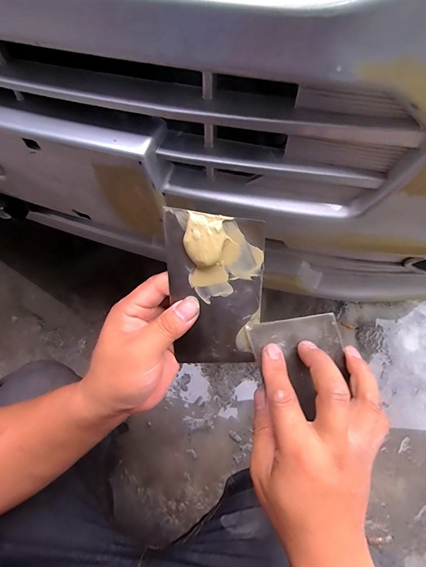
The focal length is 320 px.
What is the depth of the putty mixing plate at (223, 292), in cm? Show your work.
Endpoints: (213, 214), (213, 362)
Actual span ≈ 11.9 cm
Span in pixels = 362 - 214 = 148 px
Depth = focal length × actual span / span in pixels = 320 × 11.9 / 148 = 25.7 cm
